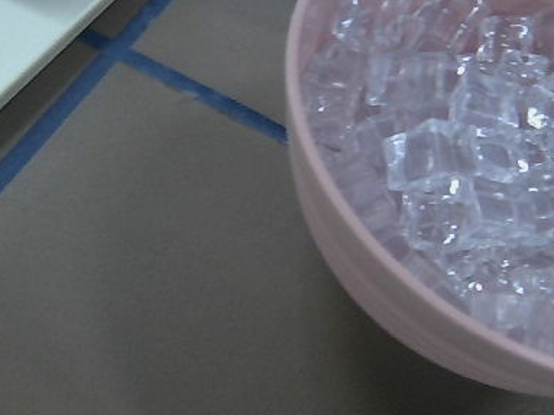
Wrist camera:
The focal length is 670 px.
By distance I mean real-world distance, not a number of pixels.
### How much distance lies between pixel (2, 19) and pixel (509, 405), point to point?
The segment joining pixel (2, 19) and pixel (509, 405) has a length of 11.4 inches.

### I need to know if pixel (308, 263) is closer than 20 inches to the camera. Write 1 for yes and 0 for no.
1

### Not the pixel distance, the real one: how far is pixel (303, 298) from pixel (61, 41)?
The distance from pixel (303, 298) to pixel (61, 41) is 6.4 inches.

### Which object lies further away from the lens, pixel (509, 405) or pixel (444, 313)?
Between pixel (509, 405) and pixel (444, 313), the object deeper in the scene is pixel (509, 405).

